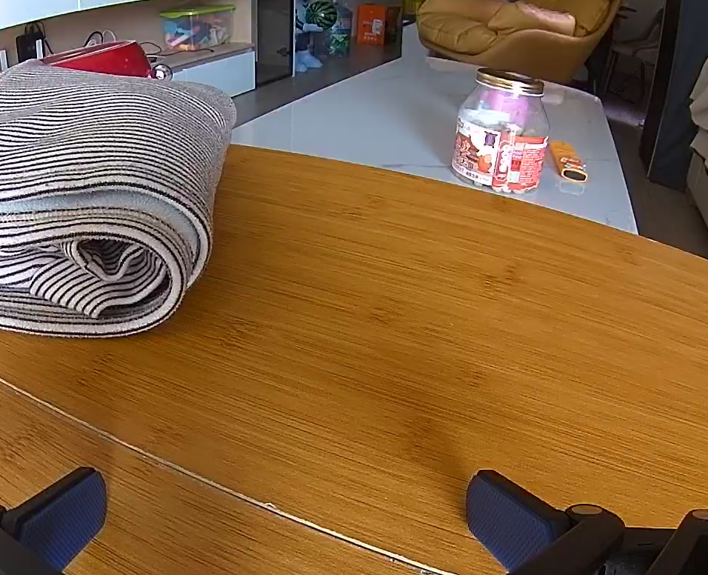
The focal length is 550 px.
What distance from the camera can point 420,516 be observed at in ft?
0.485

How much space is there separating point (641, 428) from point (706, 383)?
57 millimetres

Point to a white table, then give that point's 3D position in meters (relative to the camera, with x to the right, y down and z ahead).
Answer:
(390, 133), at (0.060, -0.241, 0.845)

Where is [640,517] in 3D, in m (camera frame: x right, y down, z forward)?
(0.094, 0.070, 0.150)

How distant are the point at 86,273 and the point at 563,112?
3.857ft

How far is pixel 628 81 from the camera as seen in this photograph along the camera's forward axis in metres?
3.832

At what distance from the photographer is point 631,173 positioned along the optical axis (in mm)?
2157

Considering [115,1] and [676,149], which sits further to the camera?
[676,149]

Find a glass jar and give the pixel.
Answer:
[501, 133]

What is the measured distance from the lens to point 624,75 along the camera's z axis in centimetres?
385.1

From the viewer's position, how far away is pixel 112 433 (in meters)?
0.162

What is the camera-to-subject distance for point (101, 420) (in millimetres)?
166

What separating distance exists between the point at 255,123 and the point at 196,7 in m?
1.906

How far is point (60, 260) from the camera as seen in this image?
194 millimetres

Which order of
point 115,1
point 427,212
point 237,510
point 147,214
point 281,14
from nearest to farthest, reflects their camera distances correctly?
point 237,510 → point 147,214 → point 427,212 → point 115,1 → point 281,14

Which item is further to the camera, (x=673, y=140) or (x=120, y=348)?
(x=673, y=140)

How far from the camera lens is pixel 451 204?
0.330m

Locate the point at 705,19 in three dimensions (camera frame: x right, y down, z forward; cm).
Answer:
(143.2, -109.8, 170.1)

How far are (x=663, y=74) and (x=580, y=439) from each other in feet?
7.979
